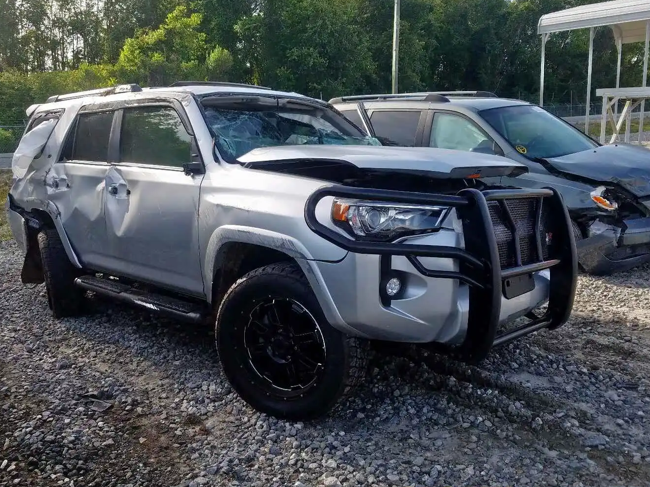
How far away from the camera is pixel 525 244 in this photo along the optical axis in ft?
11.7

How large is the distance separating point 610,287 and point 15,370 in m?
5.15

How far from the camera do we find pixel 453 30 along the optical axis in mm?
49423

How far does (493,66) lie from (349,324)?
169 feet

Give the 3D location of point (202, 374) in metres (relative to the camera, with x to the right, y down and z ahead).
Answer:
(-0.83, 0.89, 4.27)

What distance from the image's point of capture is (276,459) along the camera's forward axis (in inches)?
126

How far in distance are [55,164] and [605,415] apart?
4.55m

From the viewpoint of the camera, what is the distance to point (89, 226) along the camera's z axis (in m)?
4.91

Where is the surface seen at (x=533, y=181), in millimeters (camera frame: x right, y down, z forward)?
(2037, -613, 6257)

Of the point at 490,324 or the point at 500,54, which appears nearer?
the point at 490,324

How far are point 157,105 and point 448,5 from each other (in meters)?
50.1

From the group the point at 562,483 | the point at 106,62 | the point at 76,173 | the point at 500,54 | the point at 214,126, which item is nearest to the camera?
the point at 562,483

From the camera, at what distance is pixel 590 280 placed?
6285 mm

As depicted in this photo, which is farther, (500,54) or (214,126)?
(500,54)

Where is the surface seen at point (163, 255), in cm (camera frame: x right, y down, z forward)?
(-109, 8, 424)

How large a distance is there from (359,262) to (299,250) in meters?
0.34

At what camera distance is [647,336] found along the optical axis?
15.8 ft

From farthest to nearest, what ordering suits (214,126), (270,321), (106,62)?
(106,62), (214,126), (270,321)

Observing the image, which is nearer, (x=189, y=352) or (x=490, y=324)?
(x=490, y=324)

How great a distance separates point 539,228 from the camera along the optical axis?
3.60m

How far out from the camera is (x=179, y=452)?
328cm

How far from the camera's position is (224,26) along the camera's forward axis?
3367 centimetres

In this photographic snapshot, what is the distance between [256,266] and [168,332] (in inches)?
66.1
